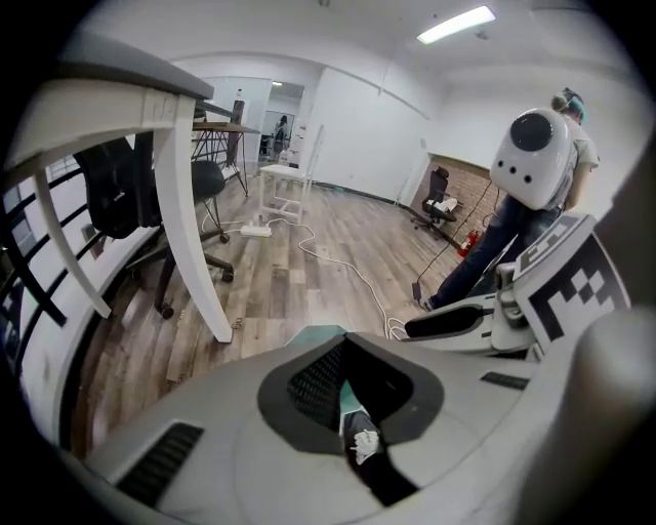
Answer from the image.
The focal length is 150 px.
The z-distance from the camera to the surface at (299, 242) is 45.0 inches.
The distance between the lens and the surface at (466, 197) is 83.3 inches.
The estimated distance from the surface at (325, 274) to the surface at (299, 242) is 14.1 inches.
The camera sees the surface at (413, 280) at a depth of 46.7 inches.
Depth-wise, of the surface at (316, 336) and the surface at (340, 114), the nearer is the surface at (316, 336).
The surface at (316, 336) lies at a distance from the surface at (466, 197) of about 120.8 inches.
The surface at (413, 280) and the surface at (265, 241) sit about 46.0 inches from each other.
